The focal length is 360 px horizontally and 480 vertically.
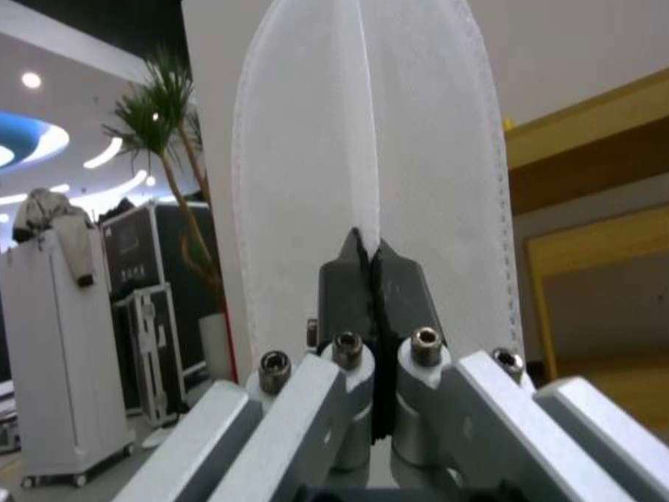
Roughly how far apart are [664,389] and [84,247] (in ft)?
8.10

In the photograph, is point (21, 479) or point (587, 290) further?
point (21, 479)

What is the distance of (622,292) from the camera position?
150.4cm

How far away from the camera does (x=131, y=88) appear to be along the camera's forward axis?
4.19 meters

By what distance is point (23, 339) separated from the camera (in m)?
1.87

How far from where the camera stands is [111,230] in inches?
118.51

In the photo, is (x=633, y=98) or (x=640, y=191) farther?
(x=640, y=191)

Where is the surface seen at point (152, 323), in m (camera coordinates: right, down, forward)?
(-1.153, 0.343, 2.266)

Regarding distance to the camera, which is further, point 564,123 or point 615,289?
point 615,289

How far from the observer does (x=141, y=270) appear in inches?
110.80

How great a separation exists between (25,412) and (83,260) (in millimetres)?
677

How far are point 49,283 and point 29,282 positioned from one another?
0.16 meters

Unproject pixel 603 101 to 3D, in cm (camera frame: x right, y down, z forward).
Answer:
(86.9, -36.1, 116.6)

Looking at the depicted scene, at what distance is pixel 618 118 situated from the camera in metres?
1.17

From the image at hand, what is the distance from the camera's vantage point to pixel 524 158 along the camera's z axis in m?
1.27

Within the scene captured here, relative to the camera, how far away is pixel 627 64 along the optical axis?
4.767 feet

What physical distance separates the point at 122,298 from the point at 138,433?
0.92 meters
